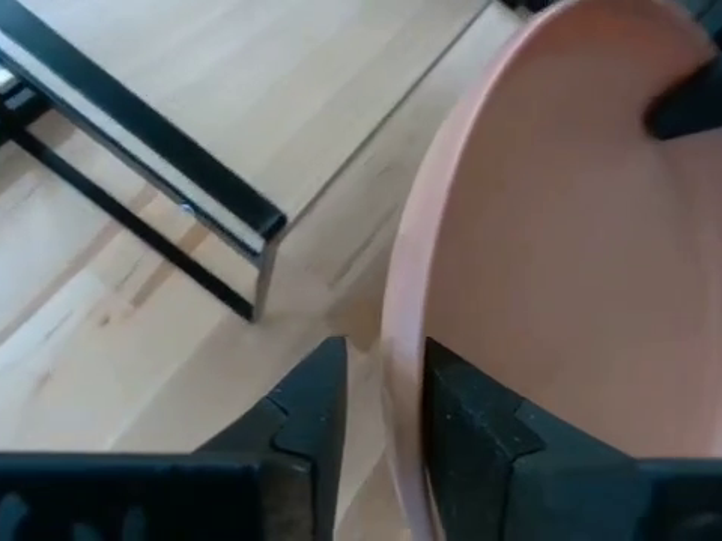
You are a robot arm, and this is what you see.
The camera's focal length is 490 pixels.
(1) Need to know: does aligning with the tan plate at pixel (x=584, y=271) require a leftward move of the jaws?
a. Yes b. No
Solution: b
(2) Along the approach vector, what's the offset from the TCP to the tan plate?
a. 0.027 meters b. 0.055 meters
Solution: b
